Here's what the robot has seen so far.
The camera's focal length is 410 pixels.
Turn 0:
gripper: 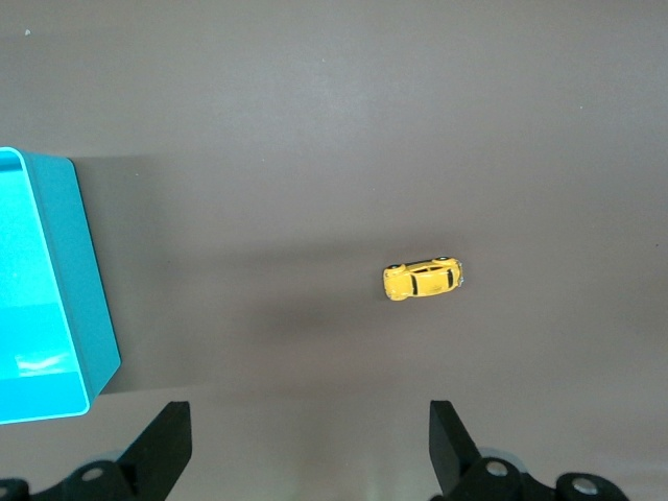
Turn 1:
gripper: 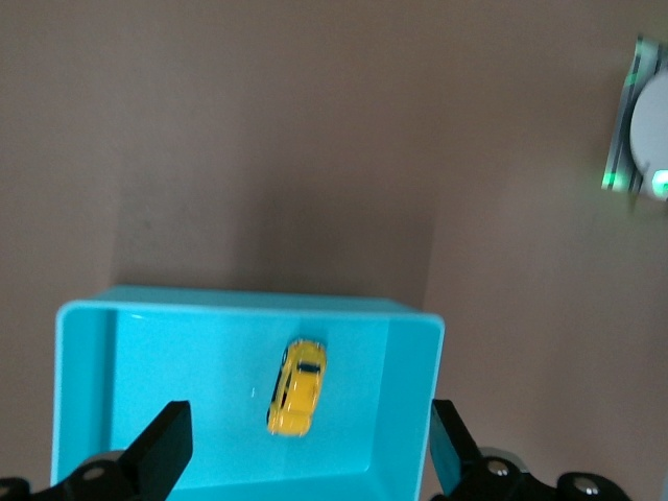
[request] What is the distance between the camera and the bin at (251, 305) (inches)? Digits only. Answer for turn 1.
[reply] 13.5
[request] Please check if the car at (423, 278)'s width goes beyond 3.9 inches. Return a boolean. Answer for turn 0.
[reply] False
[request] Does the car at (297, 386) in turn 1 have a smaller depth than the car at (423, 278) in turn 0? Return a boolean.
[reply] True
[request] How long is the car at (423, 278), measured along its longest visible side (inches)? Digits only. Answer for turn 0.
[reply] 4.2
